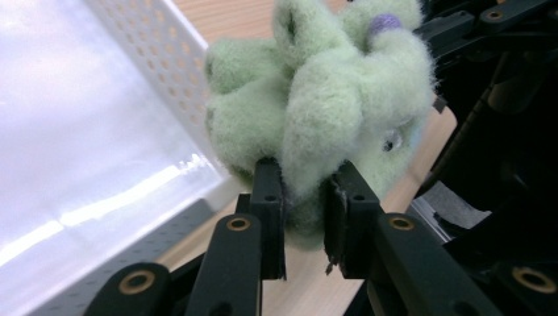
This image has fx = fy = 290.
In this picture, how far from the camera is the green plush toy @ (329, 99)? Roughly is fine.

The camera is separated from the green plush toy @ (329, 99) by 7 centimetres.

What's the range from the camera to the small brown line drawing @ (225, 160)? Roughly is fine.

This image doesn't seem to have a small brown line drawing in it.

